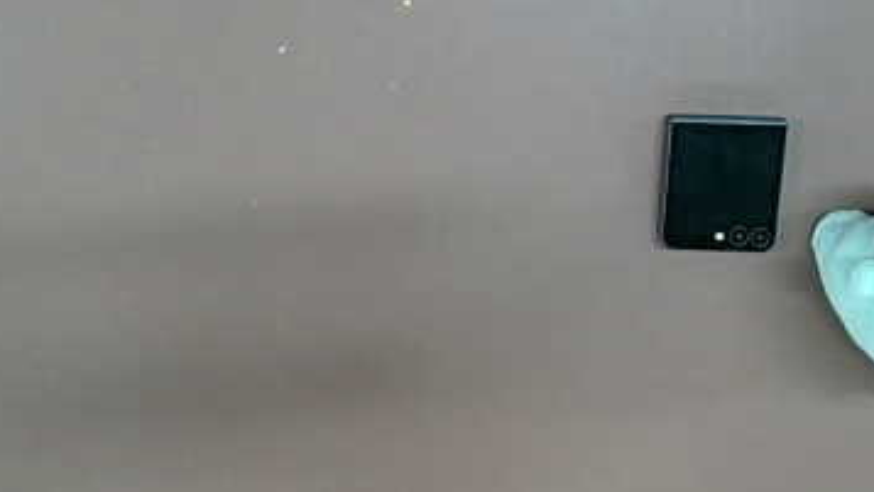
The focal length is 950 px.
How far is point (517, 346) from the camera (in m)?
0.619
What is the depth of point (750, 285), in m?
0.603
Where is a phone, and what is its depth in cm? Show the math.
Position in the image: (723, 160)
Edges: (719, 248), (727, 117)
Apparent size = √((727 − 719)² + (248 − 117)²) = 131 px
Actual size ≈ 8.2 cm
Depth = focal length × actual size ÷ apparent size = 950 × 8.2 ÷ 131 = 59.5 cm
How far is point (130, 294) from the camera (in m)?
0.623
